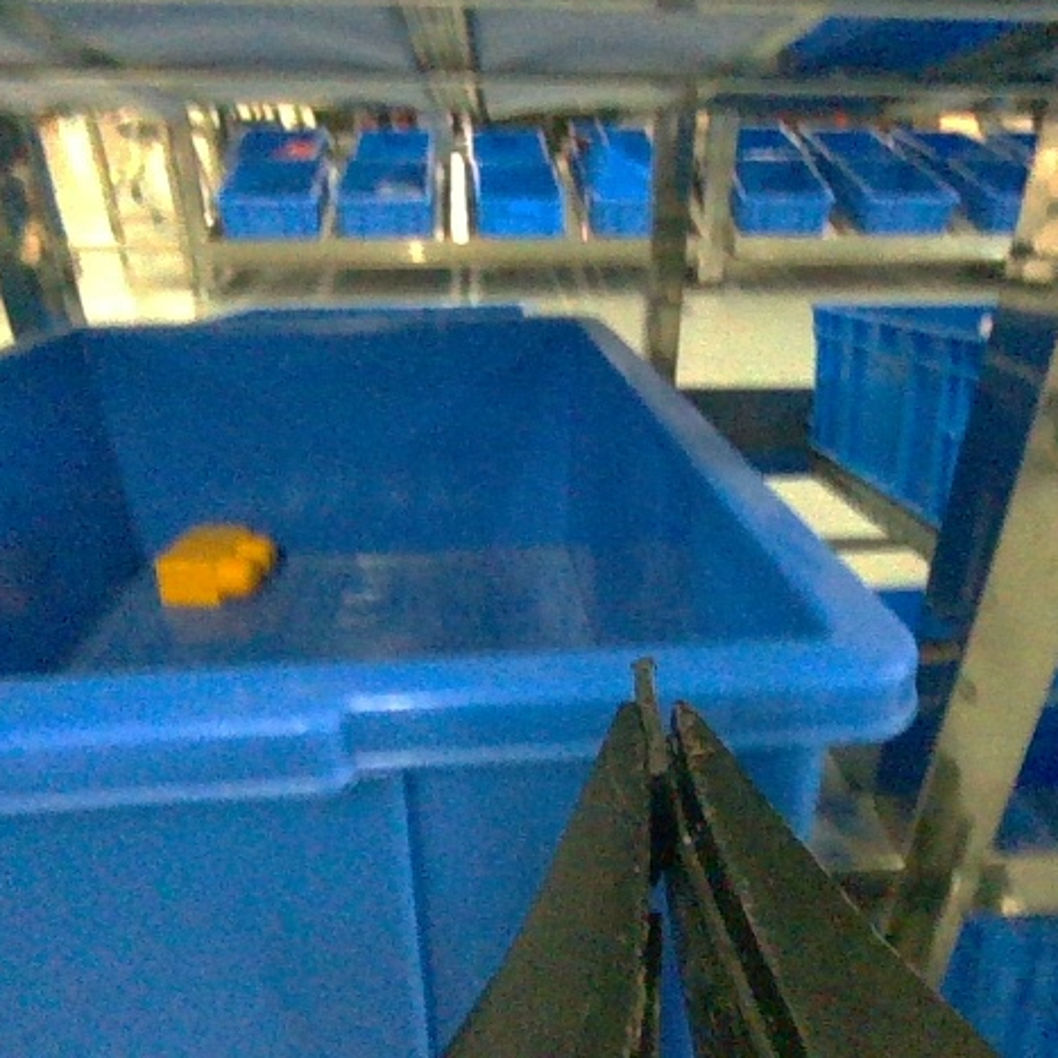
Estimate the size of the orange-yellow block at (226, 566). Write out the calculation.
Physical span ≈ 7.6 cm
Endpoints: (155, 566), (277, 566)
Span in the image = 277 - 155 = 122 px
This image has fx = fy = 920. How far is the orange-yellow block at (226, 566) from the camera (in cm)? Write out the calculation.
Distance = focal length · physical span / span in the image = 920 · 7.6 / 122 = 57.3 cm
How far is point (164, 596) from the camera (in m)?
0.582
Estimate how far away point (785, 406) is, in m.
1.032
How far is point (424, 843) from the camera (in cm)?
19.6
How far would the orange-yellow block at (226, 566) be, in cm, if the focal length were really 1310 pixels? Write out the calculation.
Distance = focal length · physical span / span in the image = 1310 · 7.6 / 122 = 81.6 cm
